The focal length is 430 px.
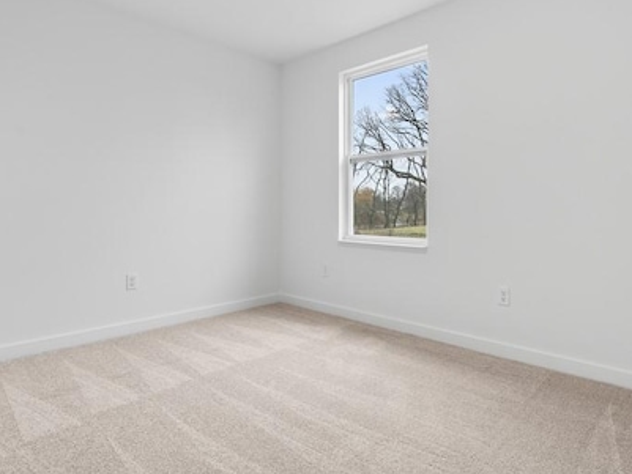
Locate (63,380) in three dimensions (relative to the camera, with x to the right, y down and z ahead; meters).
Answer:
(-1.41, 0.80, 2.49)

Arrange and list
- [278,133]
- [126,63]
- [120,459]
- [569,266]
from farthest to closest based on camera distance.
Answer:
[278,133] > [126,63] > [569,266] > [120,459]

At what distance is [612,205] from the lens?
7.75 ft

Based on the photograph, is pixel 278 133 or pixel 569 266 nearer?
pixel 569 266

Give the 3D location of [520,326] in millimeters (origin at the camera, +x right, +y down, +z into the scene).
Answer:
(1311, 571, 2758)

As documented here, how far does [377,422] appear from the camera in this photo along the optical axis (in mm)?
2013

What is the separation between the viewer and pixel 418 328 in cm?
330

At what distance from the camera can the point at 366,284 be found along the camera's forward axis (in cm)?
369

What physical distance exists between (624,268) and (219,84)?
3.37 m

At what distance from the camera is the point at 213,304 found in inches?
155

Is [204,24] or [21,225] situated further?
[204,24]

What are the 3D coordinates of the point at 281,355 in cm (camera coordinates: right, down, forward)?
(-23, 78, 291)

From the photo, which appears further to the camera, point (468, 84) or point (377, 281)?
point (377, 281)

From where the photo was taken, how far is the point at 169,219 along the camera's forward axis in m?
3.60

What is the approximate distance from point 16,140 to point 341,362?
251 cm

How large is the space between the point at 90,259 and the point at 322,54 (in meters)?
2.64

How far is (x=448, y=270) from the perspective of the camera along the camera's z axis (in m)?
3.11

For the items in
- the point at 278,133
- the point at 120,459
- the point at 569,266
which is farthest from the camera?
the point at 278,133

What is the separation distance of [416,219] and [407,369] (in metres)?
1.25

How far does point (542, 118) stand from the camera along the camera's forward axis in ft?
8.55

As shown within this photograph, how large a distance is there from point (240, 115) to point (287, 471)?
10.5 feet

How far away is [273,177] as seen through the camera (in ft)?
14.4

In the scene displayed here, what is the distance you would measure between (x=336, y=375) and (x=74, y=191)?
2198mm
